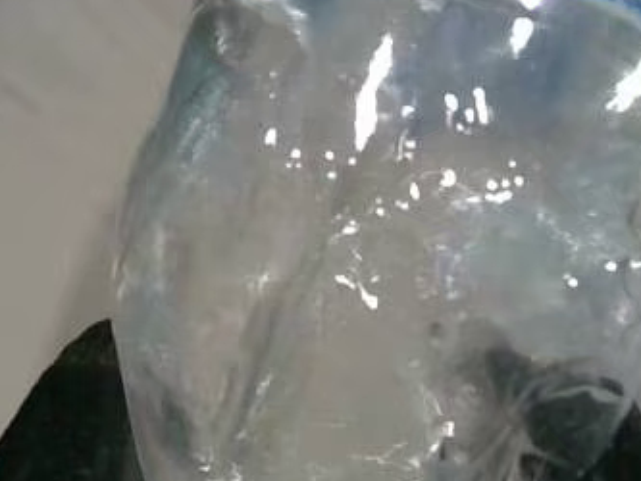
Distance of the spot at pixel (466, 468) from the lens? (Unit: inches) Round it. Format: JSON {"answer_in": 3}
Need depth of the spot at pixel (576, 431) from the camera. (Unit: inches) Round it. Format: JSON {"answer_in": 3}
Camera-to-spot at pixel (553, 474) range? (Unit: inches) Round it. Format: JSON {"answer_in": 3}
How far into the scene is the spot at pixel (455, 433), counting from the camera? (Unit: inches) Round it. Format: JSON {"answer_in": 3}
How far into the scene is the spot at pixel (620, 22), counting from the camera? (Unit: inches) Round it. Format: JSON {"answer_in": 3}
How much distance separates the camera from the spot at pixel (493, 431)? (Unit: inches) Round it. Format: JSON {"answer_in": 3}
